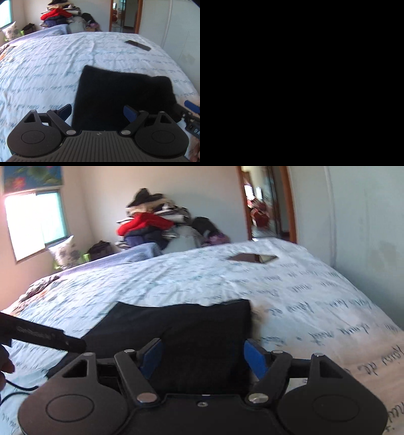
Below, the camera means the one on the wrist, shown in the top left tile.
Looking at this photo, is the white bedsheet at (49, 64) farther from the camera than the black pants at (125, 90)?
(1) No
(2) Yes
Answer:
(2)
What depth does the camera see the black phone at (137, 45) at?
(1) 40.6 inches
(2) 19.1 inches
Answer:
(2)
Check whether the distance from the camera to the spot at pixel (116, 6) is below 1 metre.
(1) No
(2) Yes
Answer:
(1)
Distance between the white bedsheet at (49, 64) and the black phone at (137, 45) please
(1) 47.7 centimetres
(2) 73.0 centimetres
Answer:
(1)
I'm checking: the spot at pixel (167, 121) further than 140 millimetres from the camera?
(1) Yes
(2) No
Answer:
(2)
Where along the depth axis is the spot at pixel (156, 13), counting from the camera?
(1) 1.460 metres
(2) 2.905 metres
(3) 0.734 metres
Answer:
(3)
